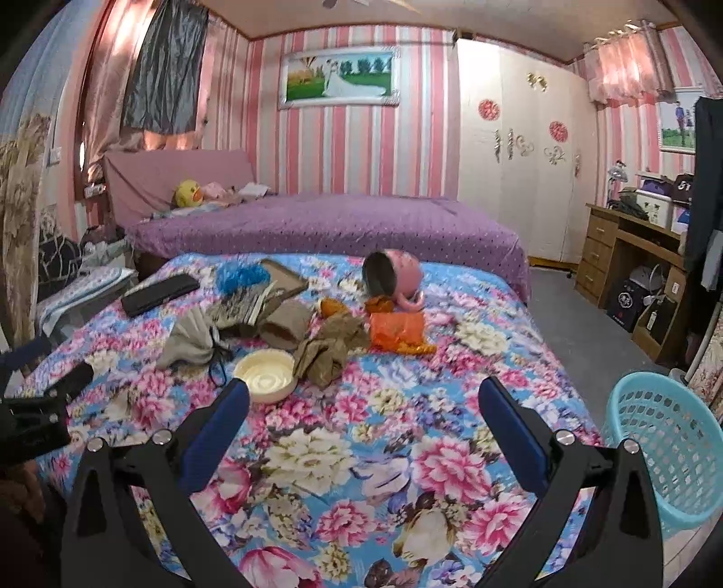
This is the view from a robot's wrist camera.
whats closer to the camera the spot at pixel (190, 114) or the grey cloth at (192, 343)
grey cloth at (192, 343)
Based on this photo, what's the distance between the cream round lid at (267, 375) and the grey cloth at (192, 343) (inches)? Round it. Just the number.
4
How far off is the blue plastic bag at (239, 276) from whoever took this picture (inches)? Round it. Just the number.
15
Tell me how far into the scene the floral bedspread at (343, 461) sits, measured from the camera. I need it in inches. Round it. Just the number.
7
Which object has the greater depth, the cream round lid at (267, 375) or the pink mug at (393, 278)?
pink mug
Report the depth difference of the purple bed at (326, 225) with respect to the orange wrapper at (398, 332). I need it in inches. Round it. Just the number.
31
